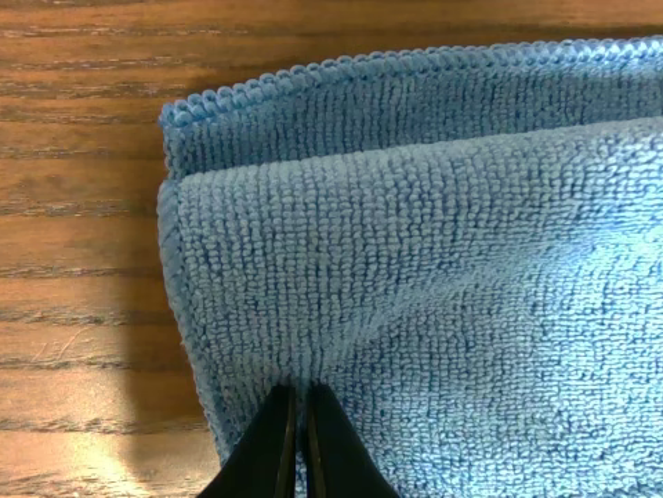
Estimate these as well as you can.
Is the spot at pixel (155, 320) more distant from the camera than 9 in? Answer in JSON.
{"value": false}
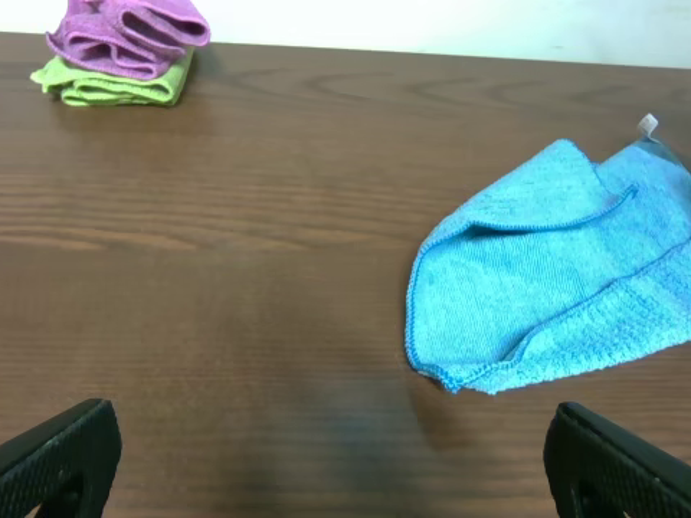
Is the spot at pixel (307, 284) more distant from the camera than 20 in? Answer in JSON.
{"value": false}
